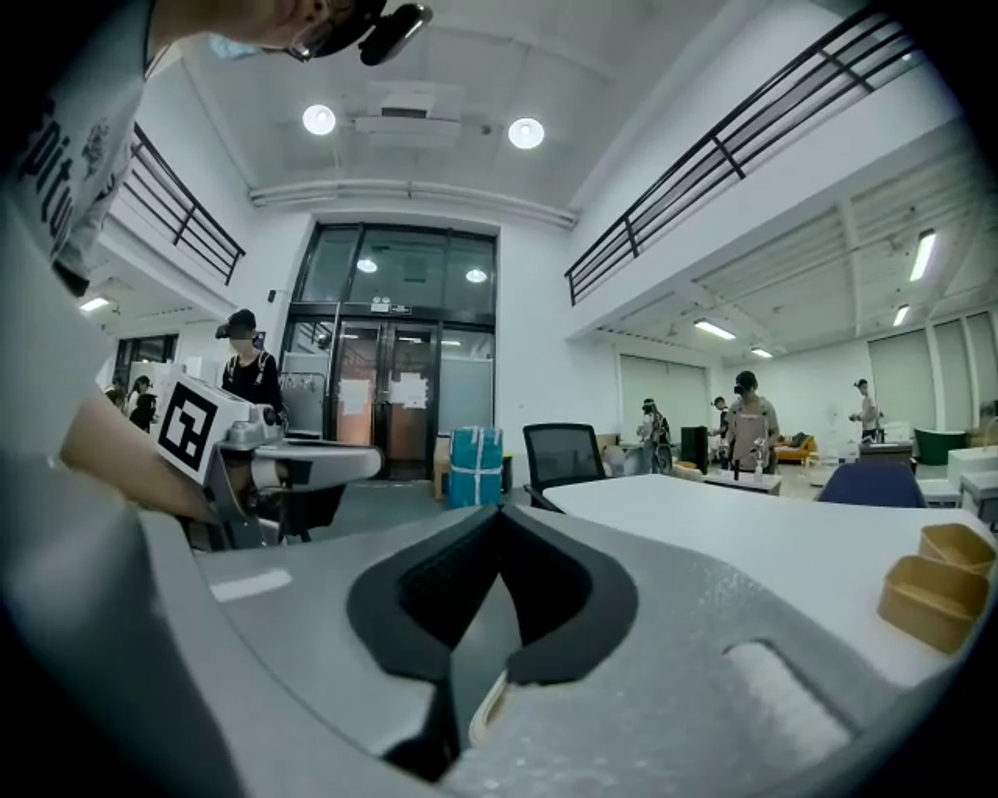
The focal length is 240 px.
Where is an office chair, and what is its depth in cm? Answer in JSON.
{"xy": [562, 457], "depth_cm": 132.9}
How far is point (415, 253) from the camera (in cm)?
375.6
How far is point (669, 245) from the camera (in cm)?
179.3
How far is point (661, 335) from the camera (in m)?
4.01
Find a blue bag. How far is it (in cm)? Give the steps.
Position in the image: (476, 466)
Edge pixels: (451, 467), (500, 469)
Size in pixels = √((500 − 451)² + (469 − 467)²) = 49 px
Actual size ≈ 52.4 cm
Depth = focal length × actual size ÷ size in pixels = 240 × 52.4 ÷ 49 = 256.7 cm
